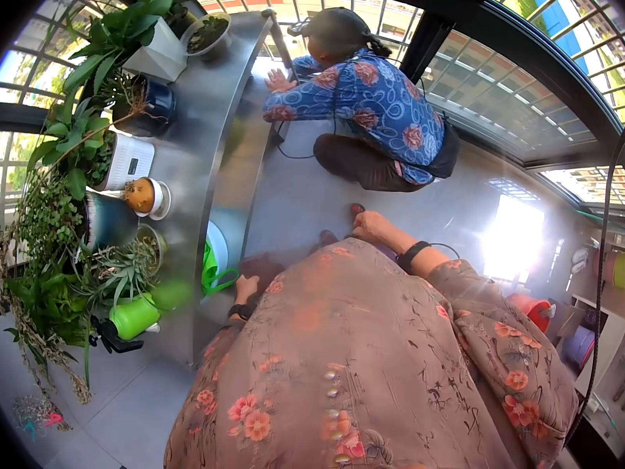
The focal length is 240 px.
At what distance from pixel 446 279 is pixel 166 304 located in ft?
2.430

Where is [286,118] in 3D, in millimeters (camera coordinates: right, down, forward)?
(-79, -345, 656)

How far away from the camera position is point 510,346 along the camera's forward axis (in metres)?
0.125

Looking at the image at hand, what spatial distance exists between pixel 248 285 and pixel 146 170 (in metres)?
0.453

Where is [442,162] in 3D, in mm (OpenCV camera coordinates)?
(477, -270, 764)

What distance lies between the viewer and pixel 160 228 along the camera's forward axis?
600mm

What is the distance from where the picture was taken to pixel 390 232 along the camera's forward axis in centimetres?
48.8

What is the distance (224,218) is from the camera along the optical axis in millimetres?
1085

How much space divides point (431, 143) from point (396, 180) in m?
0.194

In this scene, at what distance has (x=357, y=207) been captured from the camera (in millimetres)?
1309

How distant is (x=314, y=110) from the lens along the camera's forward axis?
63.4cm

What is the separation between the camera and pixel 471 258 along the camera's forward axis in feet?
4.096

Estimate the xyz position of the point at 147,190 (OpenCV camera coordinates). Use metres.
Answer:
(-0.423, -0.112, 0.502)

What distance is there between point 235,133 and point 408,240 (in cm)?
83.3

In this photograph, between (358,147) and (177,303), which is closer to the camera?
(177,303)

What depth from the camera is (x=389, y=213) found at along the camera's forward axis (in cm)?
129.6

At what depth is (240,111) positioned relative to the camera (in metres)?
0.874

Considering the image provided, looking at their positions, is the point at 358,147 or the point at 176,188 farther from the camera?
the point at 358,147

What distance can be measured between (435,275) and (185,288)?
2.043ft

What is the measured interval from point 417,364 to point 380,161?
0.773 m
